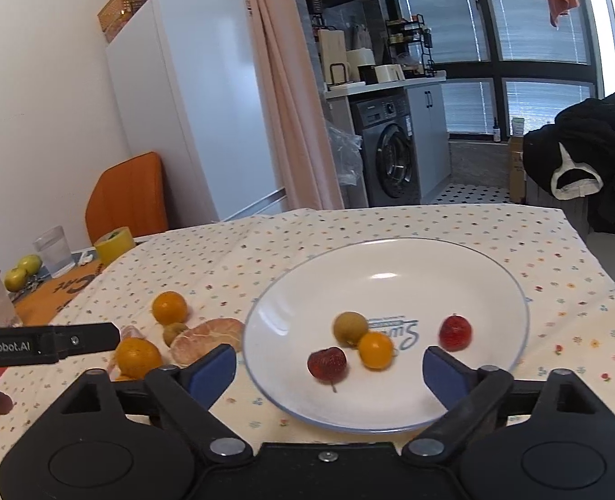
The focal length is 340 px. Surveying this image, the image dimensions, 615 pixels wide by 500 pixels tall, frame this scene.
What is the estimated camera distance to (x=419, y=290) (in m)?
0.278

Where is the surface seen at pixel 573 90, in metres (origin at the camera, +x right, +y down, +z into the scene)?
(1.880, -1.195, 1.658)

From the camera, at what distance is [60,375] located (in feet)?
0.942

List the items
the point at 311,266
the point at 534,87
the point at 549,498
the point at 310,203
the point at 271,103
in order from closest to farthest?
the point at 549,498 < the point at 311,266 < the point at 271,103 < the point at 310,203 < the point at 534,87

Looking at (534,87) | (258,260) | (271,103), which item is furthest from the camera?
(534,87)

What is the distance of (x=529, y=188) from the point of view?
966 millimetres

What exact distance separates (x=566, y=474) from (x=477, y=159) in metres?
2.759

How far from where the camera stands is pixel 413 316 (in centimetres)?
26.0

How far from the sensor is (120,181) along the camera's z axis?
1167 mm

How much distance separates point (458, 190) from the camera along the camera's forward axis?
2423mm

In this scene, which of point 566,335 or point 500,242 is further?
point 500,242

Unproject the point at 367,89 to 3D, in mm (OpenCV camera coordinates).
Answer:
(290, -813, 1555)

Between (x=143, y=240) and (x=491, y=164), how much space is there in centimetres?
249.0

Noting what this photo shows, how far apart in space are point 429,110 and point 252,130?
156.2cm

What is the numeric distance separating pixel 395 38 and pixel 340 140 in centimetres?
157.6

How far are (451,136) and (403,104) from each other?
2.860 feet

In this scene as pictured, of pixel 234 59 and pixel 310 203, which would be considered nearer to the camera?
pixel 234 59

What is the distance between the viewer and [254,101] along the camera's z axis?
3.693 feet

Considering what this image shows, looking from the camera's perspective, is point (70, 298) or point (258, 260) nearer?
point (258, 260)

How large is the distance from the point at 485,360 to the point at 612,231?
3.408 feet

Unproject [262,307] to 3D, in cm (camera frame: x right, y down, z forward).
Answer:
(-3.7, 4.6, 26.8)

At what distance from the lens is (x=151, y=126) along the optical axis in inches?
42.72

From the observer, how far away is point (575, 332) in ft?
0.599
